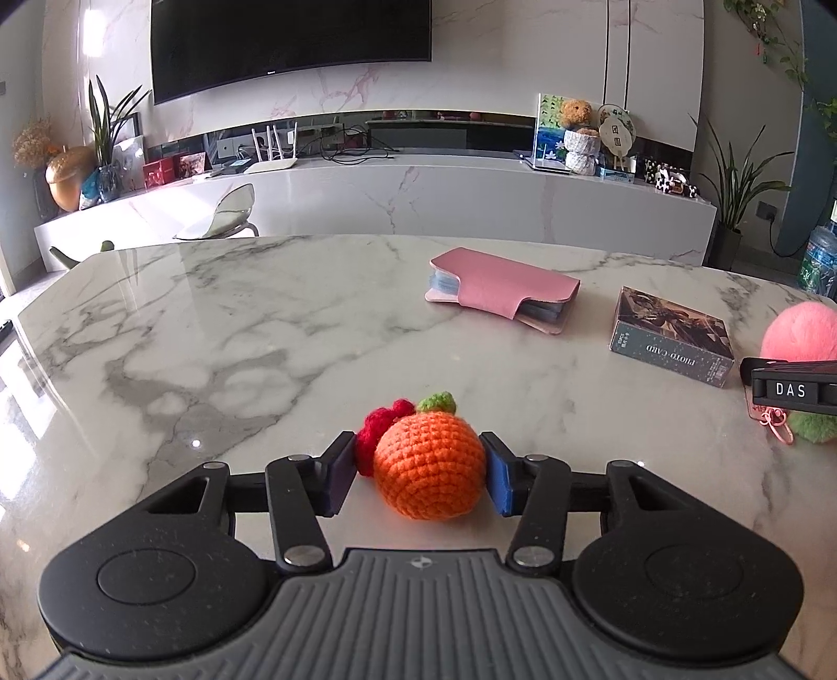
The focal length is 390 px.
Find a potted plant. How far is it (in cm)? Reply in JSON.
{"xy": [736, 187], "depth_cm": 112.6}
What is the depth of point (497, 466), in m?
0.114
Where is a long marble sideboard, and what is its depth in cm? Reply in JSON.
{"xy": [414, 194], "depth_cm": 126.1}
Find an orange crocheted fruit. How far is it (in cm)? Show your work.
Position in the image: (428, 463)
Opposite edges: (373, 465), (485, 465)
Size in pixels = 485 - 373 = 112 px
True size ≈ 3.6 cm
Distance = focal length · true size / size in pixels = 390 · 3.6 / 112 = 12.5 cm
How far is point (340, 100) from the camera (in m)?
1.275
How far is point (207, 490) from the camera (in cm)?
7.9
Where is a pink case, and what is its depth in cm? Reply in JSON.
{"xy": [495, 284], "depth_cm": 25.2}
